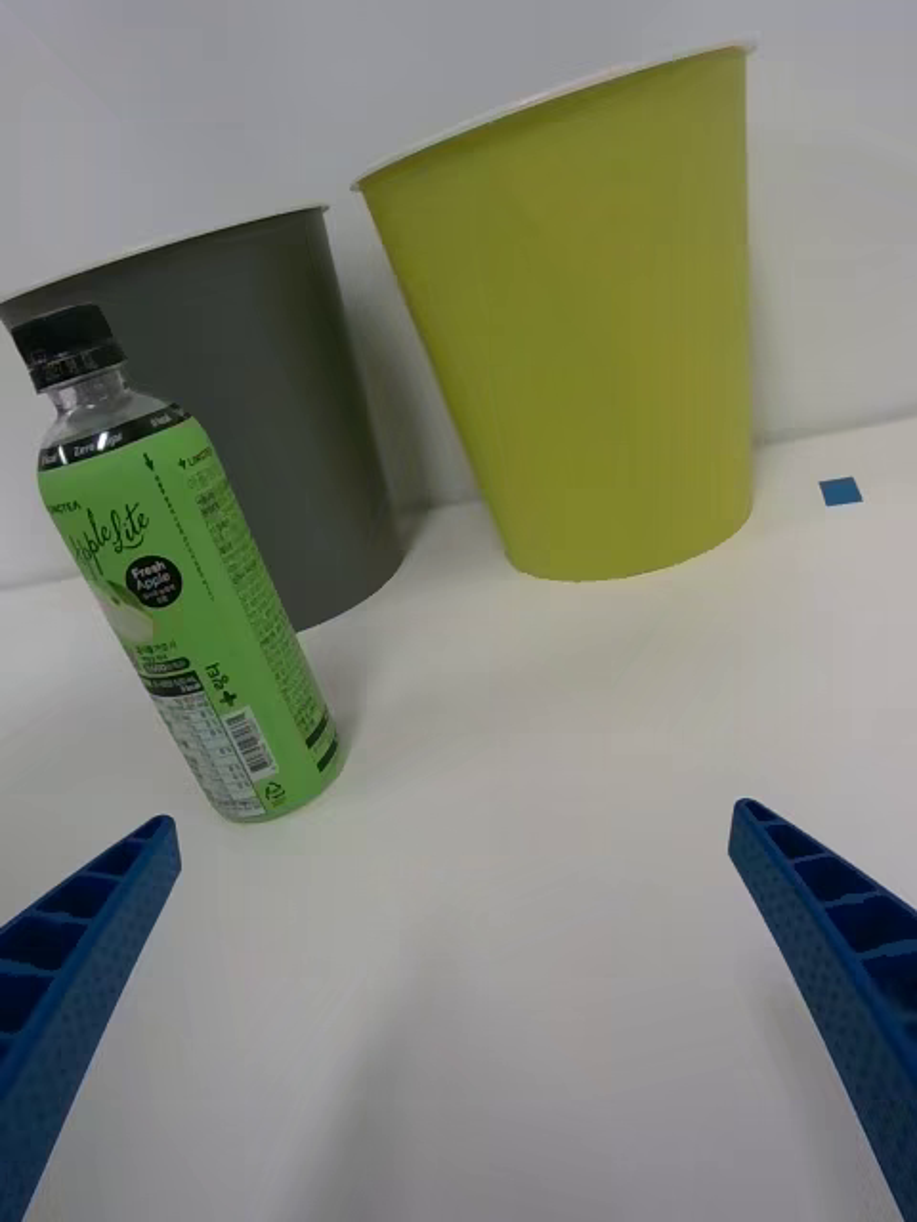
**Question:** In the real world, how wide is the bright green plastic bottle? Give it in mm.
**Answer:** The bright green plastic bottle: about 60 mm.

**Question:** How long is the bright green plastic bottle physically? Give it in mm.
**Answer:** Maybe 205 mm.

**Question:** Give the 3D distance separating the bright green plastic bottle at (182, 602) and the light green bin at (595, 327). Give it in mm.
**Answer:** The distance is about 229 mm.

